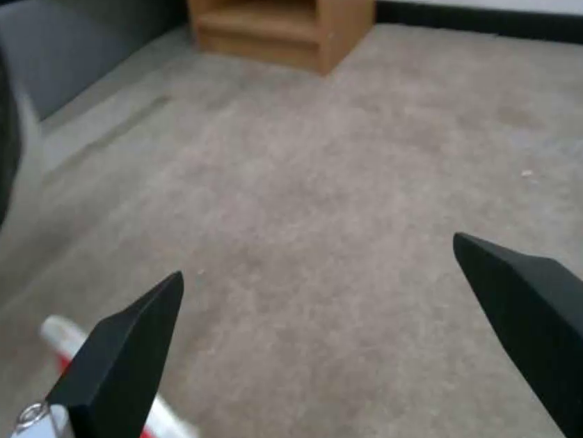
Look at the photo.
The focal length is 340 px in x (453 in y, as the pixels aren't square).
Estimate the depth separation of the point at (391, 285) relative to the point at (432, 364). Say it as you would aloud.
sixty millimetres

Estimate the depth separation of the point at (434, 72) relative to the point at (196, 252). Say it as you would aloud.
two hundred sixty-seven millimetres

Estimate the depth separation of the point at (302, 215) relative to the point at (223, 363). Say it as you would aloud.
one hundred twenty-five millimetres

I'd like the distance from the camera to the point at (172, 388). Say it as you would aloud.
three hundred thirty millimetres

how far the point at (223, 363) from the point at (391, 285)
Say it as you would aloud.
one hundred eighty-nine millimetres

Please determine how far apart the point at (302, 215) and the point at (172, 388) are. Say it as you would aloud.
two hundred twenty-five millimetres

